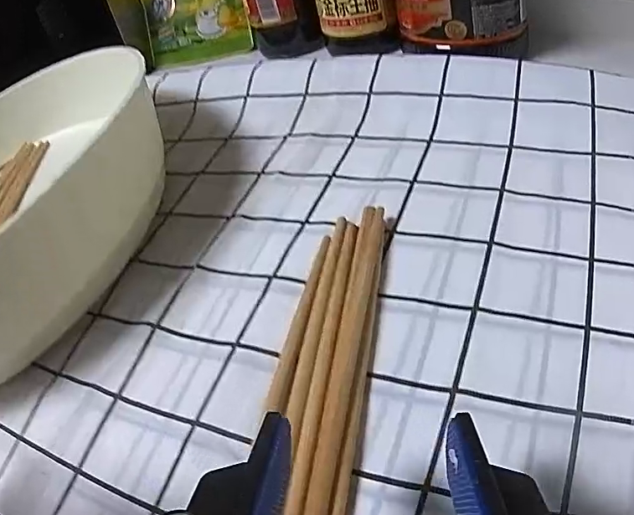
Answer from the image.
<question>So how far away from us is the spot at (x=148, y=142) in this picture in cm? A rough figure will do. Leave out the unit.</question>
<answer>28</answer>
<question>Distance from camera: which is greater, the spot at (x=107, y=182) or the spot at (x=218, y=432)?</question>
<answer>spot at (x=107, y=182)</answer>
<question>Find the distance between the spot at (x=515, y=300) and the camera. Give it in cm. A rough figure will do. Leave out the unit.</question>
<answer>20</answer>
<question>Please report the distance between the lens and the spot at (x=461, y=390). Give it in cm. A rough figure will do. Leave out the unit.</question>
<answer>18</answer>
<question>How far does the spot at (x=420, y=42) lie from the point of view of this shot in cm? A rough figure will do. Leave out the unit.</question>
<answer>35</answer>
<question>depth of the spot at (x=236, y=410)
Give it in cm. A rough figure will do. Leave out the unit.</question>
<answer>20</answer>
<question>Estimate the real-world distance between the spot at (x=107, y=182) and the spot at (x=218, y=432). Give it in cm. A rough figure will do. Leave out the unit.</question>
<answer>13</answer>
